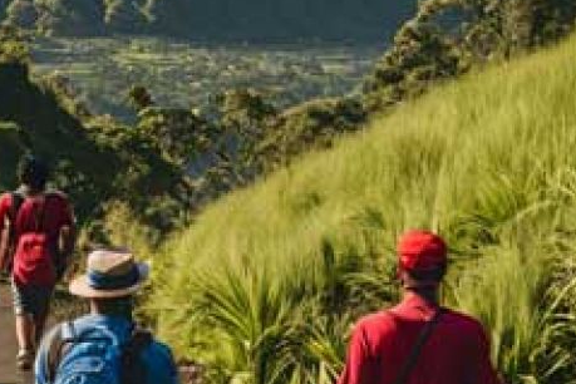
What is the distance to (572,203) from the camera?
7287 millimetres

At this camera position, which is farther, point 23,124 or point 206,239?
point 23,124

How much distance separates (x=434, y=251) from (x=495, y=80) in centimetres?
616

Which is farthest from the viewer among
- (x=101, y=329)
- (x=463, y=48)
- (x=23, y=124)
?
(x=463, y=48)

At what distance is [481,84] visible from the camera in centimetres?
1118

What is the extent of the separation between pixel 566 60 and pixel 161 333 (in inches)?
162

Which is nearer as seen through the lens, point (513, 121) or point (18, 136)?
point (513, 121)

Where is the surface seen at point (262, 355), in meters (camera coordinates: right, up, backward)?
(-0.17, -1.13, -8.36)

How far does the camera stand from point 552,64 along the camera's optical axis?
9904 millimetres

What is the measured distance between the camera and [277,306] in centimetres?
862

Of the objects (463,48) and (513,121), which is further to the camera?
(463,48)

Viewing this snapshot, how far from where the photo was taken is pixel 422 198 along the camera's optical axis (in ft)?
28.1

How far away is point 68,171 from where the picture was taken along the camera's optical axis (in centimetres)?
5351

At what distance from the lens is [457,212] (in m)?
8.00

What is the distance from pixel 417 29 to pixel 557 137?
6612 cm

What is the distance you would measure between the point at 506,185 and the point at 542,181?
0.74 ft

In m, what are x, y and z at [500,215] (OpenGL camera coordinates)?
(1.34, -0.15, -7.85)

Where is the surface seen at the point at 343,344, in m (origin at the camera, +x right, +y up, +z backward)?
(0.35, -0.98, -7.85)

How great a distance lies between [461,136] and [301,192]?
2310 millimetres

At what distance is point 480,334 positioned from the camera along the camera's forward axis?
5.05 meters

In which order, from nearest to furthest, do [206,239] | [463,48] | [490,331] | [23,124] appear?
[490,331] < [206,239] < [23,124] < [463,48]

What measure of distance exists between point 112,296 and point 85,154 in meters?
54.2

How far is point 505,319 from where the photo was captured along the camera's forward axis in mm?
6763
